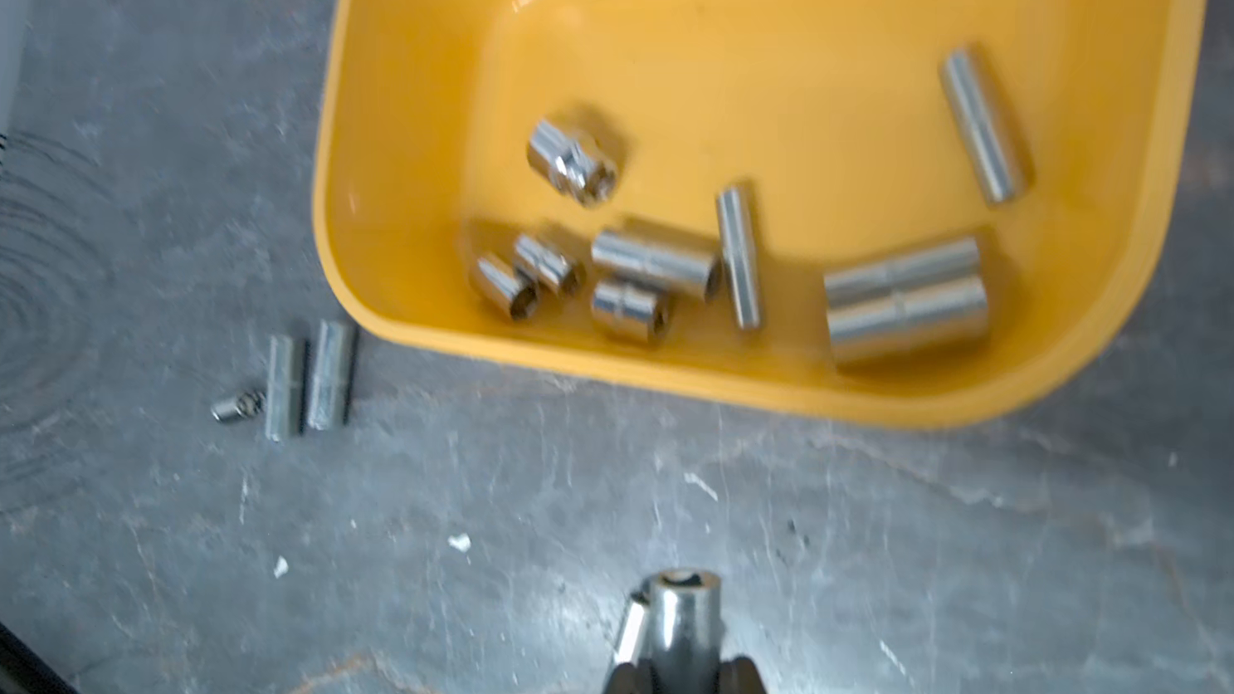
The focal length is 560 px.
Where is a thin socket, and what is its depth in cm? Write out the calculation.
Pixel: (982, 129)
Endpoints: (953, 52), (1010, 199)
Apparent size = sqrt((1010 - 953)**2 + (199 - 52)**2) = 158 px
Actual size ~ 4.7 cm
Depth = focal length * actual size / apparent size = 560 * 4.7 / 158 = 16.7 cm
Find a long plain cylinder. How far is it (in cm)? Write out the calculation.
Pixel: (899, 322)
Endpoints: (902, 291), (914, 350)
Apparent size = sqrt((914 - 902)**2 + (350 - 291)**2) = 60 px
Actual size ~ 1.7 cm
Depth = focal length * actual size / apparent size = 560 * 1.7 / 60 = 15.9 cm
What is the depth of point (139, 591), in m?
0.33
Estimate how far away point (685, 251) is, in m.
0.20
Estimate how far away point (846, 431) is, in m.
0.19
